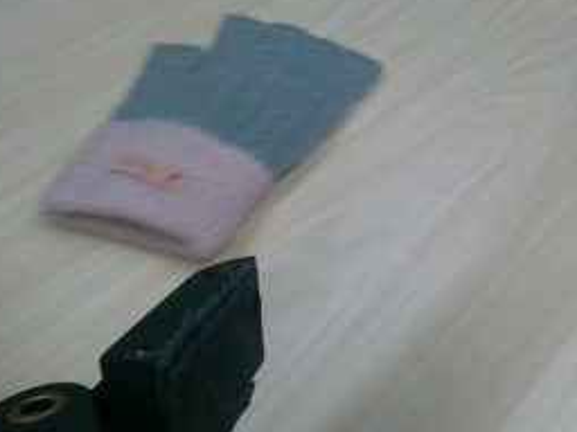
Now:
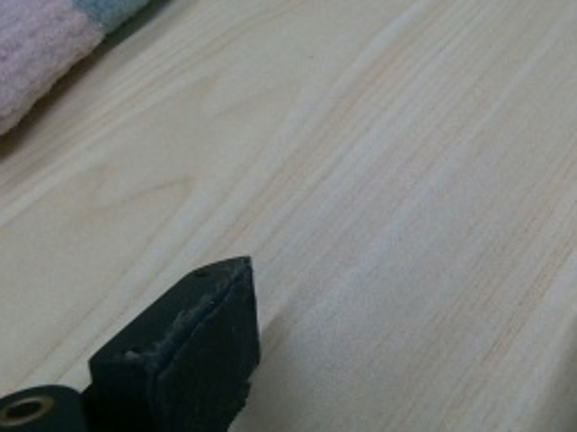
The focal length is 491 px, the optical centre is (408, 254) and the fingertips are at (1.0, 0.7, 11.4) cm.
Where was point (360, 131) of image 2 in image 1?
[432, 269]
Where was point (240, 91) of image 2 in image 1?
[356, 230]
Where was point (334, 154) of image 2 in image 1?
[416, 283]
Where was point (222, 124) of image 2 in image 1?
[346, 253]
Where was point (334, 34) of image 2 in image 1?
[416, 196]
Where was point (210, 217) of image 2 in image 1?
[340, 316]
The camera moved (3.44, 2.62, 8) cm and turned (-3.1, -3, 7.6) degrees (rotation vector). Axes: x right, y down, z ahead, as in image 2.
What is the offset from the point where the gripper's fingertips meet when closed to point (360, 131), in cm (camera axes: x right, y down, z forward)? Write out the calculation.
Match in image 1: (432, 269)
Lens distortion: small
Without the rotation = (432, 269) rotated by (3.1, 3, -7.6) degrees = (458, 237)
Shift in y = 237 - 131 = 106 px
Pixels from centre = 237 - 254 = -17 px
Depth = (focal length × move down - pixels from centre × move ahead) / shift = (491 × 2.62 - (-17) × 8) / 106 = (1286.42 - (-136)) / 106 = 1422.42 / 106 = 13.4 cm
Right of the camera = (x - centre x) × depth / focal length = (360 - 408) × 13.4 / 491 = -1.3 cm
Down from the camera = (y - centre y) × depth / focal length = (131 - 254) × 13.4 / 491 = -3.4 cm
From the fingertips = (right, down, depth) - fingertips = (-1.3, -3.4, 13.4) - (1.0, 0.7, 11.4) = (-2.3, -4.1, 2.0) cm
Between the fingers? no
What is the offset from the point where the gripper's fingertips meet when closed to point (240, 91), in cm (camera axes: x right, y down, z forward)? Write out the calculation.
Match in image 1: (356, 230)
Lens distortion: small
Without the rotation = (356, 230) rotated by (3.1, 3, -7.6) degrees = (377, 209)
Shift in x = 377 - 240 = 137 px
Pixels from centre = 377 - 408 = -31 px
Depth = (focal length × move right - pixels from centre × move ahead) / shift = (491 × 3.44 - (-31) × 8) / 137 = (1689.04 - (-248)) / 137 = 1937.04 / 137 = 14.1 cm
Right of the camera = (x - centre x) × depth / focal length = (240 - 408) × 14.1 / 491 = -4.8 cm
Down from the camera = (y - centre y) × depth / focal length = (91 - 254) × 14.1 / 491 = -4.7 cm
From the fingertips = (right, down, depth) - fingertips = (-4.8, -4.7, 14.1) - (1.0, 0.7, 11.4) = (-5.8, -5.4, 2.7) cm
Between the fingers? no
